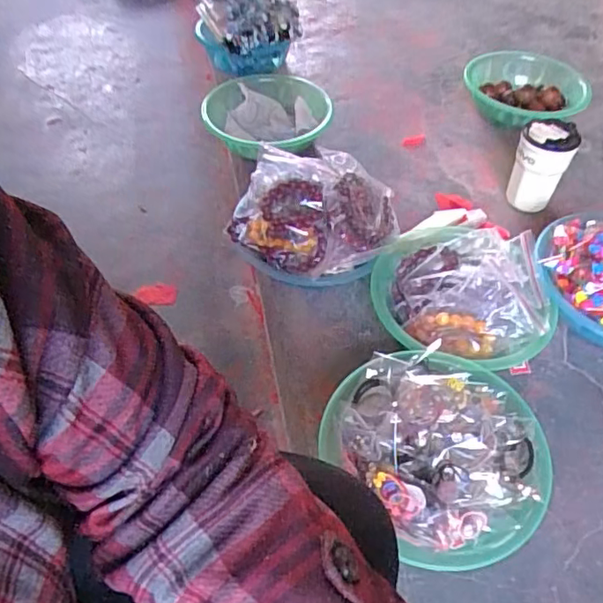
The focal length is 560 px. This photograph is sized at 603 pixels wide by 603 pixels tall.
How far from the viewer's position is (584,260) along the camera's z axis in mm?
755

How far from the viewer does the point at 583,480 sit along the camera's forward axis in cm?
65.2

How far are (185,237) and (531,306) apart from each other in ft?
2.474

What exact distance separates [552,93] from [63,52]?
1585mm

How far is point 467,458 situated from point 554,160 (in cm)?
53.9

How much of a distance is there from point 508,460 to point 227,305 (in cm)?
67.2

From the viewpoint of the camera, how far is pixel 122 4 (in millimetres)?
2279

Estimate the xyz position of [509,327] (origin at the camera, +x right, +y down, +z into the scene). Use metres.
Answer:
(0.263, 0.033, 0.713)

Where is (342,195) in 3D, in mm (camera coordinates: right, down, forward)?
(59, -152, 806)

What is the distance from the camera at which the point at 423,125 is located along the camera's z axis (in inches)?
47.09

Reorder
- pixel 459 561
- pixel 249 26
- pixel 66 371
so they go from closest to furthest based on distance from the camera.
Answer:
pixel 66 371
pixel 459 561
pixel 249 26

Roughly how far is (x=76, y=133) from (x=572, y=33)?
1.318 metres

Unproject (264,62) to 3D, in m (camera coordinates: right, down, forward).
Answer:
(-0.083, -0.530, 1.250)

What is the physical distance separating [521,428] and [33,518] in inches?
19.60

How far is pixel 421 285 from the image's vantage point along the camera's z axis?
0.760m

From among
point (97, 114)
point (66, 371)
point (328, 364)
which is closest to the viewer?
point (66, 371)

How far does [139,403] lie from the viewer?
0.279 meters

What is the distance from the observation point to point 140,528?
29.5 cm

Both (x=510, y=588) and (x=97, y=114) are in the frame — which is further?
(x=97, y=114)

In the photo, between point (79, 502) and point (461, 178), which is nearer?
point (79, 502)

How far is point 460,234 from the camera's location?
823 millimetres

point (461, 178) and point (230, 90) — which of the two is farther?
point (230, 90)

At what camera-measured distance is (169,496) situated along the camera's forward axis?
0.295 m
